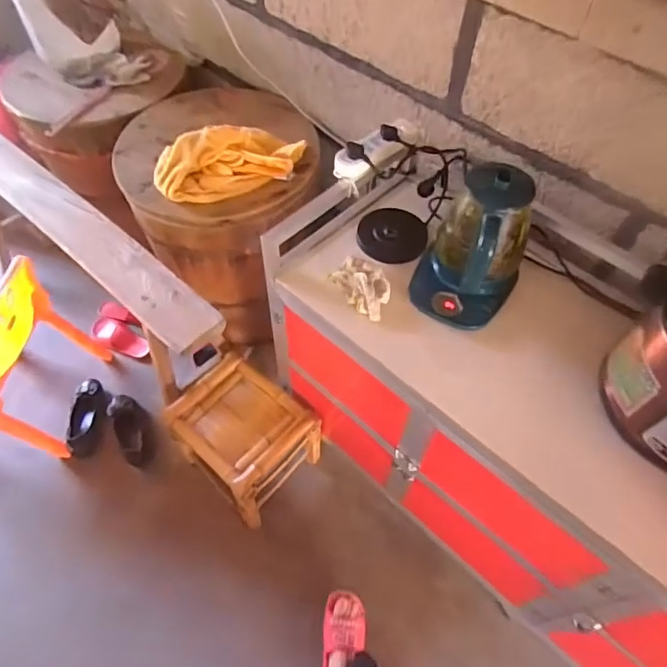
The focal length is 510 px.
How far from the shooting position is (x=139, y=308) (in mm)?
1185

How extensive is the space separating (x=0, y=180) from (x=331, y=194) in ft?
3.242

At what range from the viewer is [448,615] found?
1.312 m

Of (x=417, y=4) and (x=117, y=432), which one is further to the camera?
(x=117, y=432)

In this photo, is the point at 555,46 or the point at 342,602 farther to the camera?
the point at 342,602

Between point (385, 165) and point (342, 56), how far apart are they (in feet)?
1.222

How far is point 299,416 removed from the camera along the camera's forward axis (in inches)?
49.10

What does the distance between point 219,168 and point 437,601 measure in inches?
47.99

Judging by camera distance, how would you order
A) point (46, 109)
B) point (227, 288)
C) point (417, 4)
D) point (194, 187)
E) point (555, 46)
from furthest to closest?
point (46, 109) → point (227, 288) → point (194, 187) → point (417, 4) → point (555, 46)

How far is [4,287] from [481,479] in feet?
3.818

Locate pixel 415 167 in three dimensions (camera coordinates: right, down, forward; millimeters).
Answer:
(185, -376, 1153)

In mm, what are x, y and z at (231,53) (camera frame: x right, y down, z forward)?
(-313, -858, 1566)

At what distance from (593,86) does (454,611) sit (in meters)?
1.221

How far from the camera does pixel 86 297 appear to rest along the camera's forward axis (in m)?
1.910

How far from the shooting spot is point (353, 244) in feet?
3.408

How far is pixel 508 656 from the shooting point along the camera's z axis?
1.232 metres

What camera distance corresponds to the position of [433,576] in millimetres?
1344

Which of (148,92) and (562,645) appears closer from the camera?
(562,645)

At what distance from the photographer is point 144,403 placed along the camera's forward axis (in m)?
1.700

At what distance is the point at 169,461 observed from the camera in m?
1.471

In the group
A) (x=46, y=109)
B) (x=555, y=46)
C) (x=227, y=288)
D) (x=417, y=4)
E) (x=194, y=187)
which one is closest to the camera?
(x=555, y=46)

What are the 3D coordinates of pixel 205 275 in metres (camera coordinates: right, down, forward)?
(-0.327, -0.149, 1.303)

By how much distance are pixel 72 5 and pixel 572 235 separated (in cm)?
132.4
